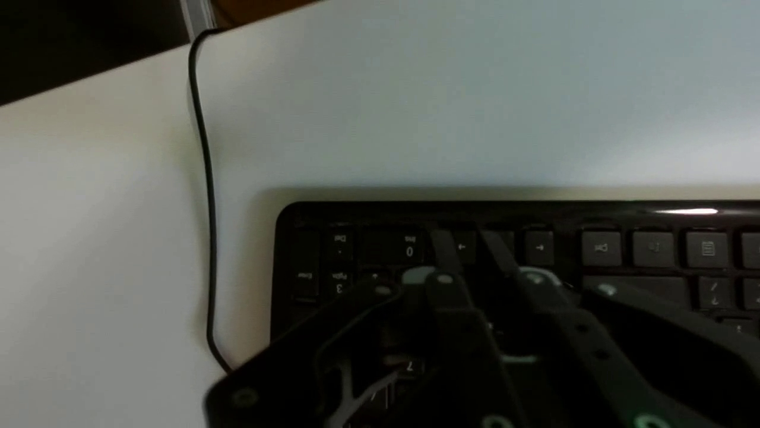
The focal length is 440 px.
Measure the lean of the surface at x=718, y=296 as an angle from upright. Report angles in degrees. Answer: approximately 82°
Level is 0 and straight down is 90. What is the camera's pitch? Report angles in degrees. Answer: approximately 81°
